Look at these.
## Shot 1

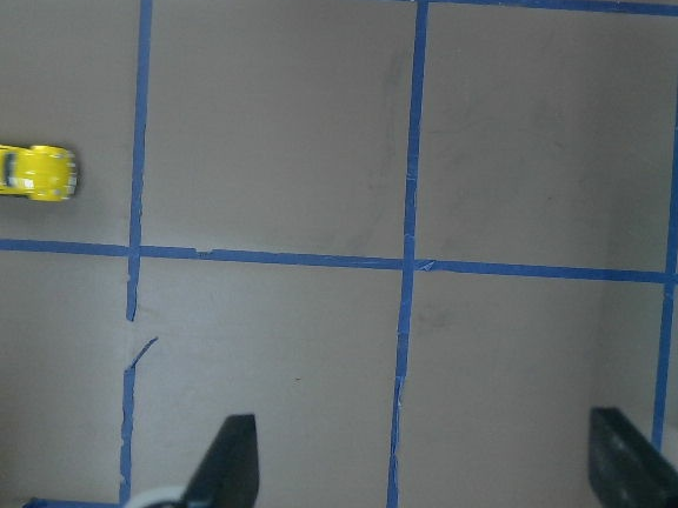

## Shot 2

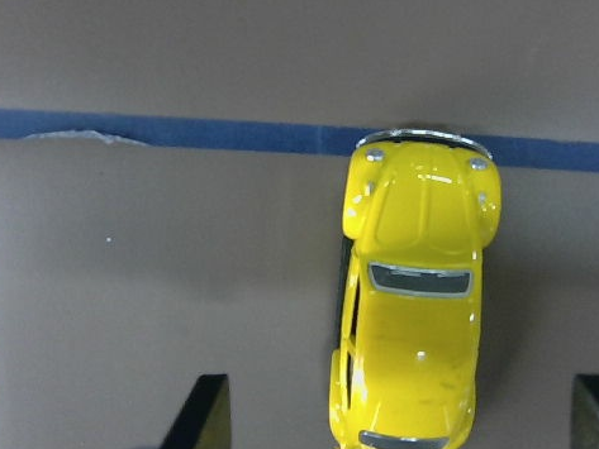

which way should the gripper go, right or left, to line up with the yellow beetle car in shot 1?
left
